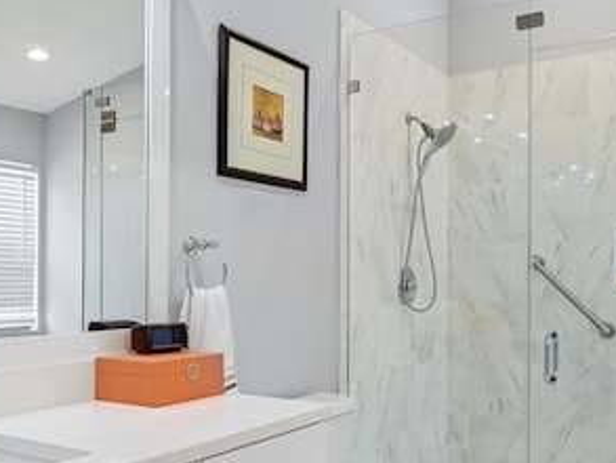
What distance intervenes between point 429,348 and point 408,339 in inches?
4.4

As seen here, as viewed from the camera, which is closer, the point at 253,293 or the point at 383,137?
the point at 253,293

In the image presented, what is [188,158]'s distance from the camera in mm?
2043

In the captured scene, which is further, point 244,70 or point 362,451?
point 362,451

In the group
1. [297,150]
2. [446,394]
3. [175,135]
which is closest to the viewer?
[175,135]

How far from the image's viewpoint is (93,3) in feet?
6.08

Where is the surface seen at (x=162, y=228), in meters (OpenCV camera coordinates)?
(-0.37, 0.00, 1.95)

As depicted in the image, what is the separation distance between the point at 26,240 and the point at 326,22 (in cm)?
139

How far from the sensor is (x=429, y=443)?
9.61 feet

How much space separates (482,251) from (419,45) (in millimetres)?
865

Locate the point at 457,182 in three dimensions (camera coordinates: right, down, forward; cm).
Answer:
(60, -19, 294)

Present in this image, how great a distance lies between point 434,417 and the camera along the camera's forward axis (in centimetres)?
295

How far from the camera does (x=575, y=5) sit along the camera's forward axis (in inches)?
106

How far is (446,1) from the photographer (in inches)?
141

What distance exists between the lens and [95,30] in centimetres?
185

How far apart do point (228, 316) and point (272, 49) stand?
0.89m

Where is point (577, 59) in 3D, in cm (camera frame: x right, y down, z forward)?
(100, -63, 271)

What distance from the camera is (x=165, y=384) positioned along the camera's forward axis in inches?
65.2

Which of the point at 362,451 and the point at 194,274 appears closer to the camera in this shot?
the point at 194,274

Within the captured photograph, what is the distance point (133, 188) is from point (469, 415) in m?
1.70

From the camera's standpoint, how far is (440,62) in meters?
3.02

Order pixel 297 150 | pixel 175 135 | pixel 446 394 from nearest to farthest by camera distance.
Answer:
pixel 175 135, pixel 297 150, pixel 446 394

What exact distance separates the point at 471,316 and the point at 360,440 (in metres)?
0.68
